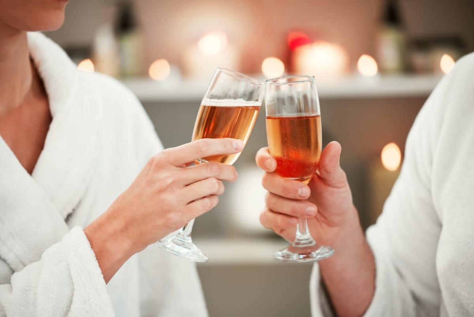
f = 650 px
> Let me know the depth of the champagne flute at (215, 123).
Maybe 64.2 cm.
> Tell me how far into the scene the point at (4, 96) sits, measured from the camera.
Its depth is about 74.5 cm.
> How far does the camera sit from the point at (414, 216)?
77.3 cm, roughly.
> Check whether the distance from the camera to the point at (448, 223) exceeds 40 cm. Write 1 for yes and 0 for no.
1
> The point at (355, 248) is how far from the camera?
75.8 cm from the camera.
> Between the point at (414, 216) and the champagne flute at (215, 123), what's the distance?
They're about 28.5 cm apart.
